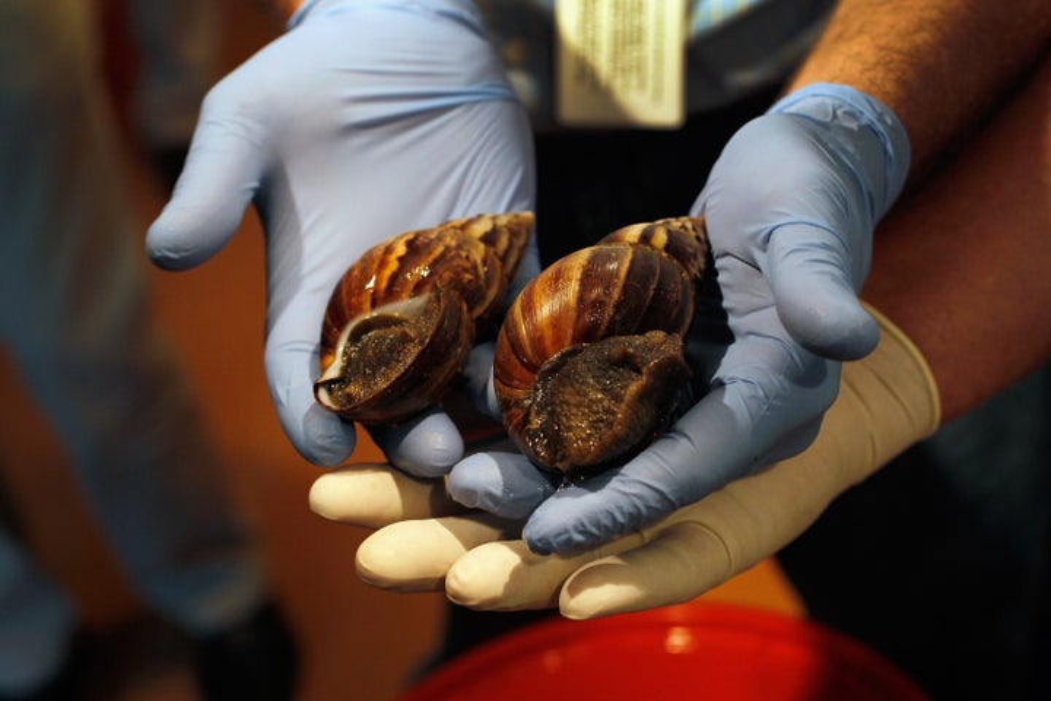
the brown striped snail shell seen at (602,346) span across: 6.2 cm.
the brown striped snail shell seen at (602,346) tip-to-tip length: 9.6 cm.
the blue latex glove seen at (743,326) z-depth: 55.6 cm.
